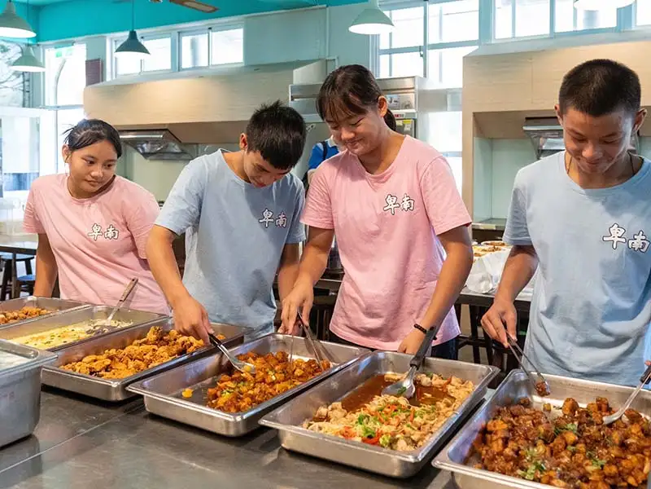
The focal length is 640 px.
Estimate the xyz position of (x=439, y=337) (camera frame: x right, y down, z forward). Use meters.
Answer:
(0.35, 0.28, 1.94)

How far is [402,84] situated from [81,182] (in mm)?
4012

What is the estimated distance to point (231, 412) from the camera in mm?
1344

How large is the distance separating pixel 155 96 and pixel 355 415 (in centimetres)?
680

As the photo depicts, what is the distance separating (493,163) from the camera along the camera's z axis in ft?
20.6

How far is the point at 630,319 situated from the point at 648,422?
339 millimetres

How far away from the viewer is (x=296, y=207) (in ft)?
7.15

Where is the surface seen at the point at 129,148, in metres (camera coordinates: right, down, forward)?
(-2.66, -1.30, 8.66)

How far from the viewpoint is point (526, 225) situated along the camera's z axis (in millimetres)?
1762

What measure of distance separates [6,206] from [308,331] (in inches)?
324

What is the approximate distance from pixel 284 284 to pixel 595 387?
111 cm

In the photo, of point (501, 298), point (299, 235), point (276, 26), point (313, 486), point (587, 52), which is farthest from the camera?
point (276, 26)

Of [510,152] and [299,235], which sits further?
[510,152]

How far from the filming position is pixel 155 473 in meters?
1.19

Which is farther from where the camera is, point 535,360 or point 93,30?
point 93,30

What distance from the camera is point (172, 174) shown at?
8391 mm

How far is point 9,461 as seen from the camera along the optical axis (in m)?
1.24

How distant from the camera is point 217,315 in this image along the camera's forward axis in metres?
2.13

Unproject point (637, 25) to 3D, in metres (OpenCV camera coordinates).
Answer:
(2.75, -1.93, 5.62)

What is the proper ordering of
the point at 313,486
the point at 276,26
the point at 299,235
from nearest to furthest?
the point at 313,486
the point at 299,235
the point at 276,26

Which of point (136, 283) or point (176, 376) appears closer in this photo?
point (176, 376)

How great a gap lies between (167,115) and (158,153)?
3.06 feet

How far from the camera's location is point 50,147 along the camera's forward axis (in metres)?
9.85
